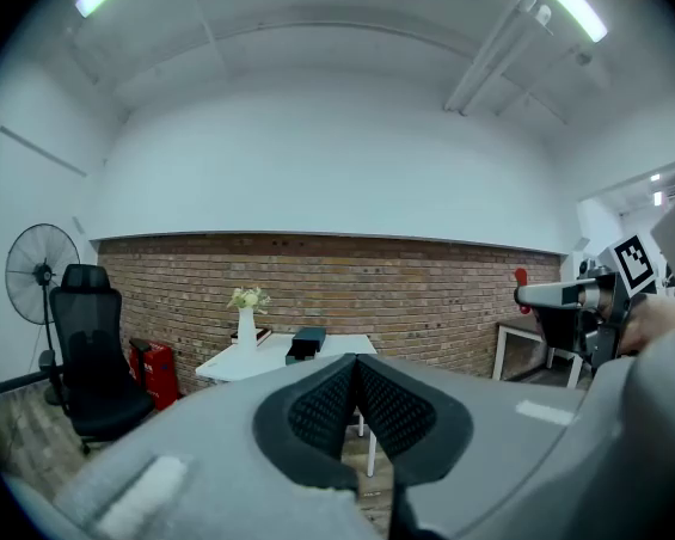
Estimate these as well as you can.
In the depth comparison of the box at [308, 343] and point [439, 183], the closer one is the box at [308, 343].
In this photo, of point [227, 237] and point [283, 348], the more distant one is point [227, 237].
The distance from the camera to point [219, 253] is 1209 millimeters.
